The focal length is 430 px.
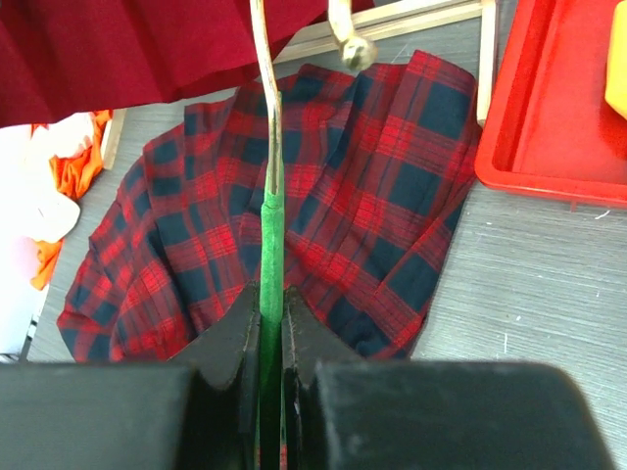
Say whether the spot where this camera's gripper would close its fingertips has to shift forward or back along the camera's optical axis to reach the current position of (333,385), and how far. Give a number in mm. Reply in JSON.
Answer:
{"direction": "back", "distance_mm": 115}

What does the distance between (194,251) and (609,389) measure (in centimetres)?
44.1

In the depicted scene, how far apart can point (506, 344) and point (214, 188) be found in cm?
36.7

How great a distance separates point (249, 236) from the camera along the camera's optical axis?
0.456 meters

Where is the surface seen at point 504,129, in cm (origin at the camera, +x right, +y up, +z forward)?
(15.8, 8.8, 36.8)

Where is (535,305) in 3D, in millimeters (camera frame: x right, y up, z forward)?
(195, -62, 388)

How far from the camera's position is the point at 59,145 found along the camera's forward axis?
72.6 centimetres

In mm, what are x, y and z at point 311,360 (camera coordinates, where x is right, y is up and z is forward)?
(-1, -24, 79)

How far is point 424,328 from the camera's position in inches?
16.70

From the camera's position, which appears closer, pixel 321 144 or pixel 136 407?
pixel 136 407

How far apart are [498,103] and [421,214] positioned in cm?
12.1

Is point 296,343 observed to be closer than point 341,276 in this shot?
Yes

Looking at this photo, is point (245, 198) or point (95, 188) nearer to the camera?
point (245, 198)

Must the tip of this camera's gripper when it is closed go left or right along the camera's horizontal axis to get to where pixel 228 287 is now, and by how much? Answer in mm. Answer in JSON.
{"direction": "left", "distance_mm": 89}

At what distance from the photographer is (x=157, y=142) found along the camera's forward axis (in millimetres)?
655

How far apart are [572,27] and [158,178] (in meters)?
0.518

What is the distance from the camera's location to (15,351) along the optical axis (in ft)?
2.477

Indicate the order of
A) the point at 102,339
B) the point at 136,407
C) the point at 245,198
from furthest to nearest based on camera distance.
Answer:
the point at 102,339 > the point at 245,198 > the point at 136,407

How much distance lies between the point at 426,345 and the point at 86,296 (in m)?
0.521

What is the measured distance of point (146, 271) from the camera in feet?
1.721

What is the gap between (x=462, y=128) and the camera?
421 millimetres

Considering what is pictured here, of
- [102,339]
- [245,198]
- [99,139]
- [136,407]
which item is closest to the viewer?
[136,407]

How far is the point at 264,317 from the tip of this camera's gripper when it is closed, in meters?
0.043

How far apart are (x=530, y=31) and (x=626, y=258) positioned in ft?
0.676

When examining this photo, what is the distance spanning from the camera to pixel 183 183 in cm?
59.1

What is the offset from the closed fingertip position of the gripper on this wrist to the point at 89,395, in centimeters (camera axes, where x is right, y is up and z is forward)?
(-0.2, 0.8, -11.8)

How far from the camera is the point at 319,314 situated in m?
0.395
